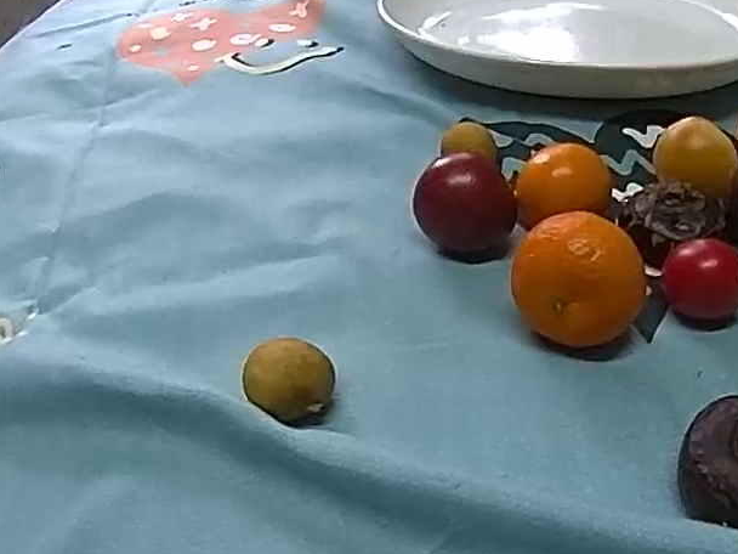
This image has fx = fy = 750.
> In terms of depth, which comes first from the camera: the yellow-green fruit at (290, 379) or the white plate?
yellow-green fruit
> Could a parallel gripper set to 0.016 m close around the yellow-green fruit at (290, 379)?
no
